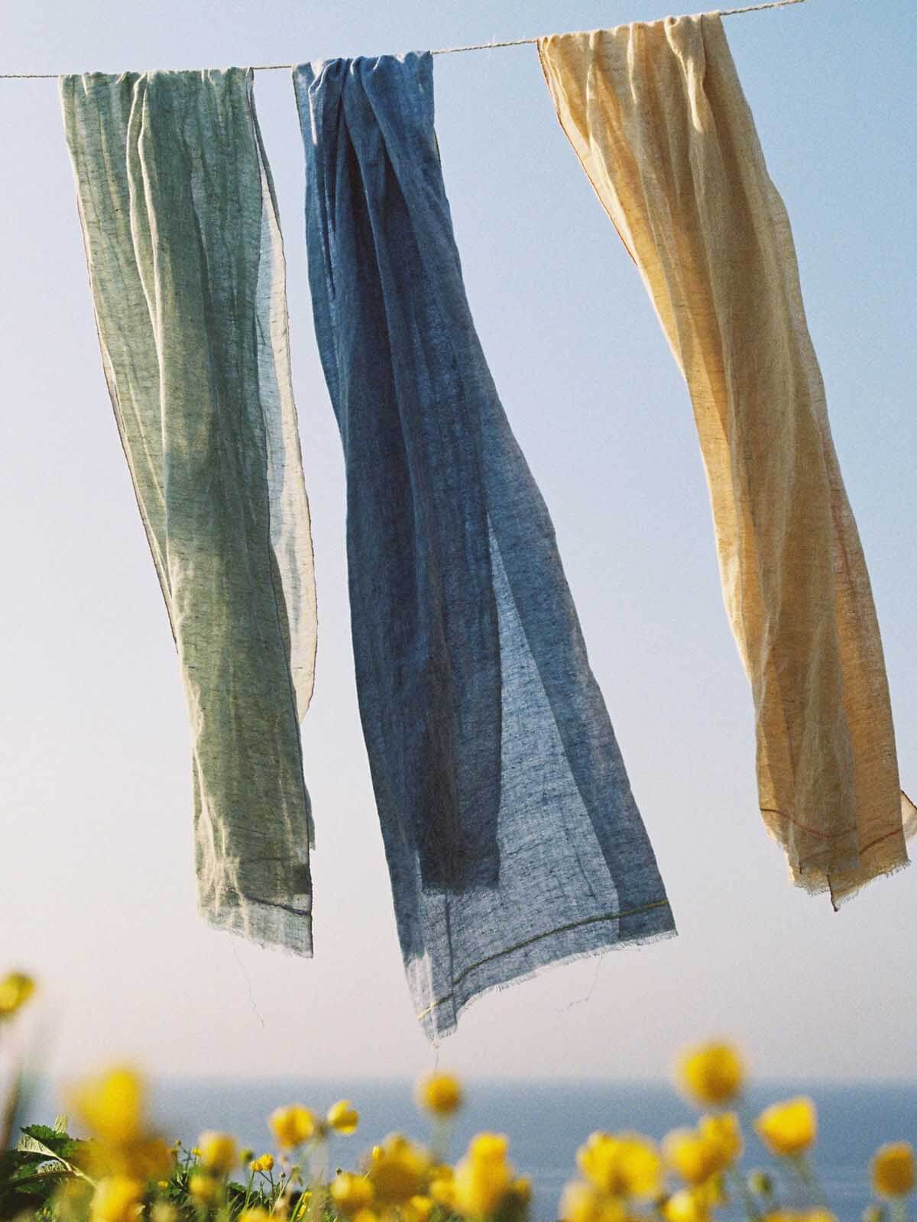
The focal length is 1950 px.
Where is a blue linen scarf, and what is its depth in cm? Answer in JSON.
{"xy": [455, 582], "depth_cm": 201.3}
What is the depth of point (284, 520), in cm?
209.9
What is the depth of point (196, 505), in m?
2.040
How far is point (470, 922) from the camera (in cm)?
188.5
